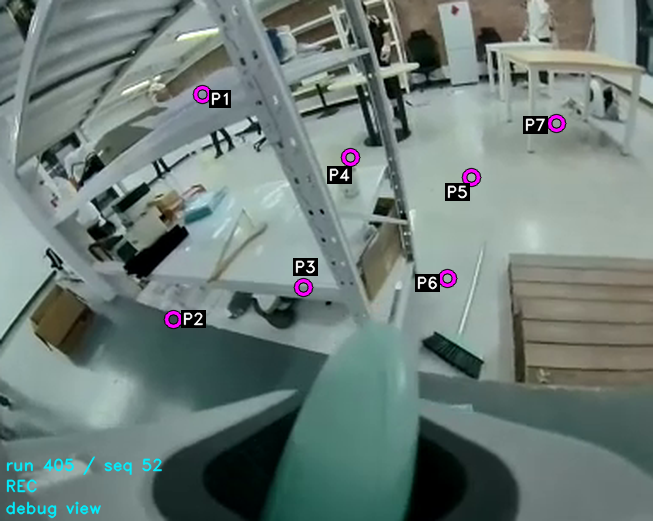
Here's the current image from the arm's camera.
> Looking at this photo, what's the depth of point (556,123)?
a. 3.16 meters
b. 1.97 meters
b.
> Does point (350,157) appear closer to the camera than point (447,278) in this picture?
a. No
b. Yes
a.
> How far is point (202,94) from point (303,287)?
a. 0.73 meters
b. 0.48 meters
b.
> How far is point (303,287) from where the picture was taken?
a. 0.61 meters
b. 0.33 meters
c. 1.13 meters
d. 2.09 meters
a.
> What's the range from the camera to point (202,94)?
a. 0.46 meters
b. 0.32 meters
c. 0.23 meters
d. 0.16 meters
a.
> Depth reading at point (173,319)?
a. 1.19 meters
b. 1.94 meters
a.
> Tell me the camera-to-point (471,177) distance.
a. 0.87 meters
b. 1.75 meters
b.
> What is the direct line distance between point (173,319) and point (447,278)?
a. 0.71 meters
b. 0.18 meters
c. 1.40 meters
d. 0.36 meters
c.
